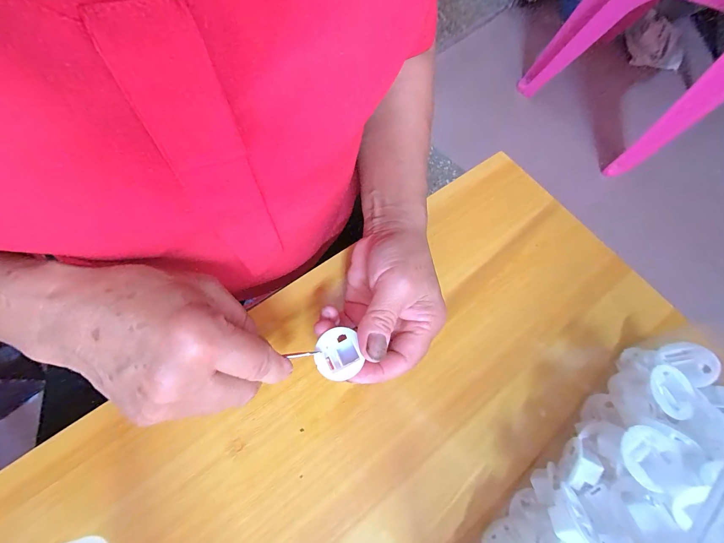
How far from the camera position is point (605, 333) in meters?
0.272

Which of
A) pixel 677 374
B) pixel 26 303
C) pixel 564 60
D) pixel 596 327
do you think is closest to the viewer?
pixel 26 303

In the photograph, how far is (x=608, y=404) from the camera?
0.233 meters

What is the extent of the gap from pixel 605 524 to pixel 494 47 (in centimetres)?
170.5

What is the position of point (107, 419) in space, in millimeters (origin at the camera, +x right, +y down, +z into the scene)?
(-183, 106, 225)

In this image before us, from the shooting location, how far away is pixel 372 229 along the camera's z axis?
25.3 cm

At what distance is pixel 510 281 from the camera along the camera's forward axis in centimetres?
28.6

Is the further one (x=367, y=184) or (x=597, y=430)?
(x=367, y=184)

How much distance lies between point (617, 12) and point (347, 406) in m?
1.234

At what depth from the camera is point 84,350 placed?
0.150 m

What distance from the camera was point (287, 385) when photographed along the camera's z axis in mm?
242

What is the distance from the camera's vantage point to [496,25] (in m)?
1.332

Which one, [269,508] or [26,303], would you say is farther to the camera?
[269,508]

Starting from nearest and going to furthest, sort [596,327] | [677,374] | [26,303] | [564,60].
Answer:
[26,303] < [677,374] < [596,327] < [564,60]

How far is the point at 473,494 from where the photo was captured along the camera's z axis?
223 mm

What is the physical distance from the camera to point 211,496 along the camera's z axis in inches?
8.46

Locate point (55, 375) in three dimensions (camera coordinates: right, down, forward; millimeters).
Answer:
(-310, 105, 317)

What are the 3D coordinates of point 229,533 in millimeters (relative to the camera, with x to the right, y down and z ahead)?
(-87, 173, 207)

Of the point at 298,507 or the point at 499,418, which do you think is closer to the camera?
the point at 298,507

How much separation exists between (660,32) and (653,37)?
0.022 metres

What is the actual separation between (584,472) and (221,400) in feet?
0.739

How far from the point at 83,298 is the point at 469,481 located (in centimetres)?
26.2

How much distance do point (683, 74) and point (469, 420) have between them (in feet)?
5.524
